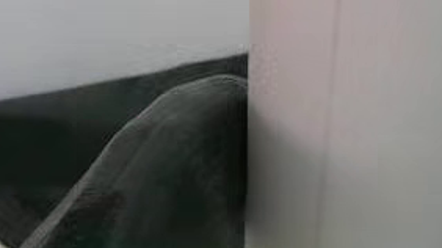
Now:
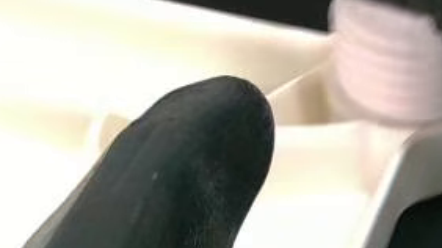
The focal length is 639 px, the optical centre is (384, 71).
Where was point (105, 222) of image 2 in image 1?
on the gripper
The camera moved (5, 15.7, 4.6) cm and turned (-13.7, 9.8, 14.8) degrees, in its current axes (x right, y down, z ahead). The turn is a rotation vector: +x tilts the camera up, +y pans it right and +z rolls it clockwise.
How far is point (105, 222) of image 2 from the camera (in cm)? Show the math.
Match in image 1: it moves with the camera, so can't triangulate
Depth ≈ 6.1 cm
